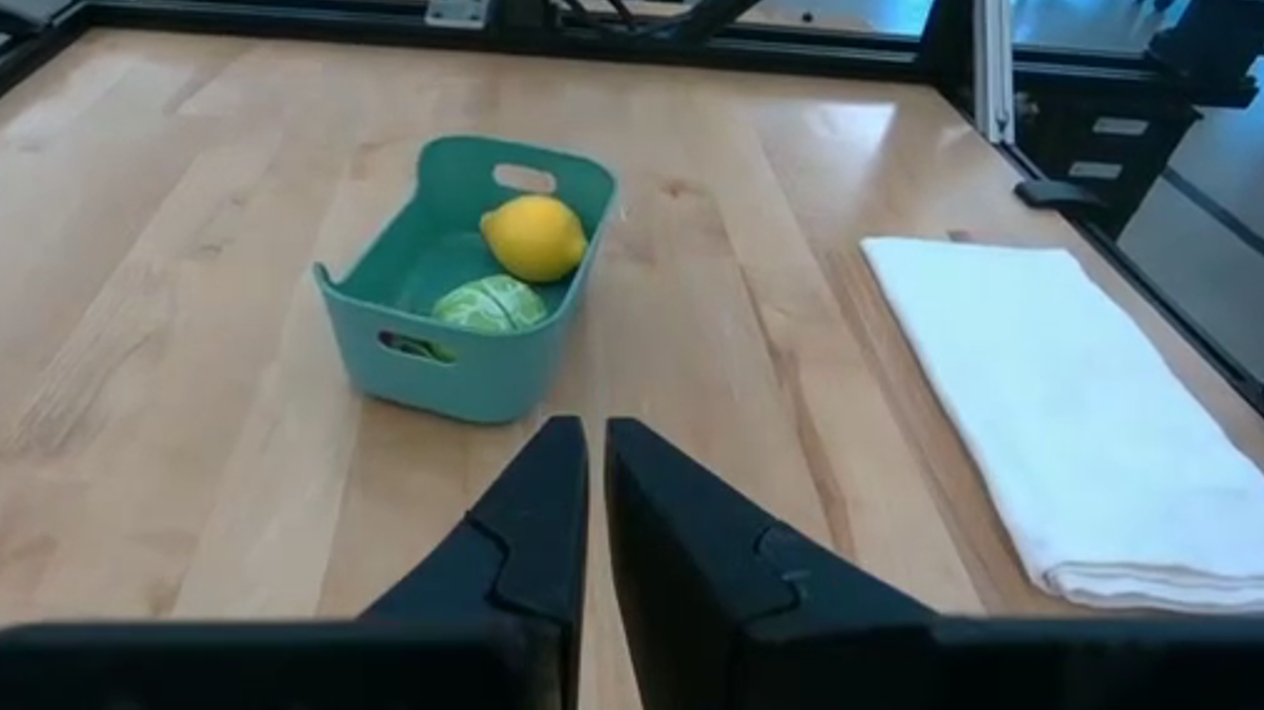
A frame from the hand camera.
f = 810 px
Operator: Sweeping your gaze up the frame from its lower edge, which would you notice first, the yellow lemon or the teal tupperware?
Robot: the teal tupperware
Operator: If you slide a card upward over the picture from the bottom, which of the yellow lemon or the teal tupperware disappears sooner?
Robot: the teal tupperware
